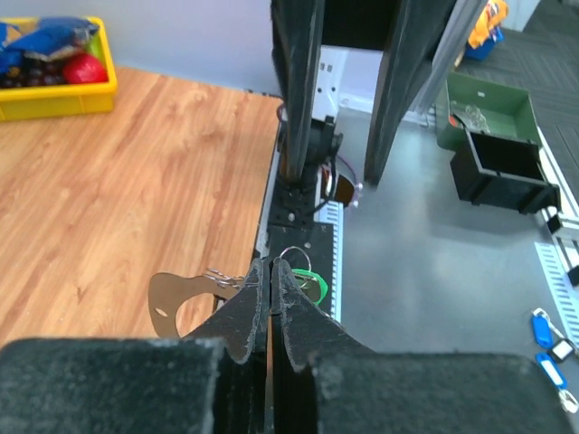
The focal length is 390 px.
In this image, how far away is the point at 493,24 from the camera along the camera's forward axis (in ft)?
9.04

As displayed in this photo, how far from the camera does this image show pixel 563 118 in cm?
261.7

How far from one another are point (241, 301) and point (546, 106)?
3210mm

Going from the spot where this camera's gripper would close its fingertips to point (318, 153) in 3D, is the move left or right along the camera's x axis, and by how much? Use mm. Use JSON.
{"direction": "right", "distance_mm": 48}

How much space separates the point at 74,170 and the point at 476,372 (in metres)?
0.67

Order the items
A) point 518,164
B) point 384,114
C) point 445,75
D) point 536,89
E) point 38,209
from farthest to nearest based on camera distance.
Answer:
point 536,89 > point 445,75 > point 518,164 > point 38,209 > point 384,114

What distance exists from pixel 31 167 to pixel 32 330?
27.5 cm

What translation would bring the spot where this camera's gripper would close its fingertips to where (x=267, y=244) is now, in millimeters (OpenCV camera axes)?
(-26, 22, 433)

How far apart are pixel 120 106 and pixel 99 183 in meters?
0.20

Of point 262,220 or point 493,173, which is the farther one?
point 493,173

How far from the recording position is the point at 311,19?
0.14 metres

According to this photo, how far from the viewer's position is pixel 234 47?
0.82 m

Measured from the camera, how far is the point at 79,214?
1.811 ft

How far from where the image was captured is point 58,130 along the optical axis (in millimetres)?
649

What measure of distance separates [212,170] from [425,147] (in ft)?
1.42

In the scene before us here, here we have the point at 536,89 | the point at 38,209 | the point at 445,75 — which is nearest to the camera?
the point at 38,209

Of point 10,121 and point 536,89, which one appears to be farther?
point 536,89

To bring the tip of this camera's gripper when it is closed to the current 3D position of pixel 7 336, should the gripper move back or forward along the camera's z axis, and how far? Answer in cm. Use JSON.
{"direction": "forward", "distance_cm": 28.2}

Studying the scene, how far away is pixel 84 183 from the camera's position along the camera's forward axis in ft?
1.93

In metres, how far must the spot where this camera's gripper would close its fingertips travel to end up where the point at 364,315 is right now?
0.41

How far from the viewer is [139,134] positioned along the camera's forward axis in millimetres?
678

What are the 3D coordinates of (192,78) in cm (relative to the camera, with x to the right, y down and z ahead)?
(-22.2, -31.6, 88.2)

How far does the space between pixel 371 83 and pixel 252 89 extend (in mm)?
261

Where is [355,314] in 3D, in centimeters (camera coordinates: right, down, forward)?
(8.8, 13.2, 53.2)

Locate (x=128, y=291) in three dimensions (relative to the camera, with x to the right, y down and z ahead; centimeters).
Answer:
(-20.7, 9.6, 49.3)

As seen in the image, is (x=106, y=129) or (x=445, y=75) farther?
(x=445, y=75)

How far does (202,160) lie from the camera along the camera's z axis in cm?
66.6
